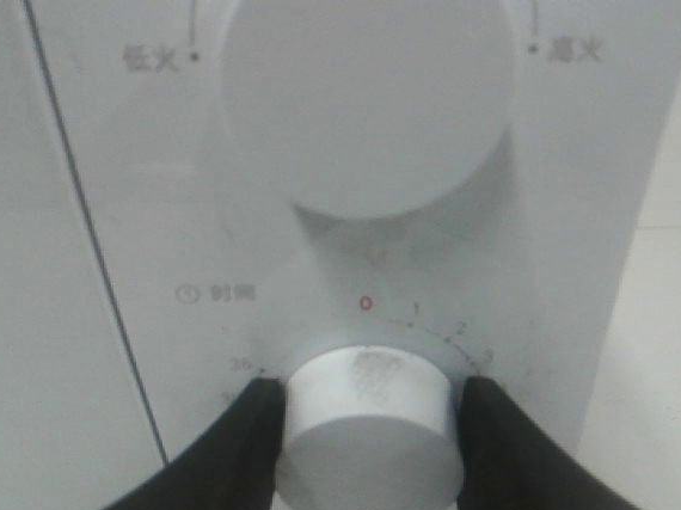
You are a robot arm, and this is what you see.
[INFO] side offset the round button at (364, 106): Left 0.001 m
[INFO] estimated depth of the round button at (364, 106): 0.075 m
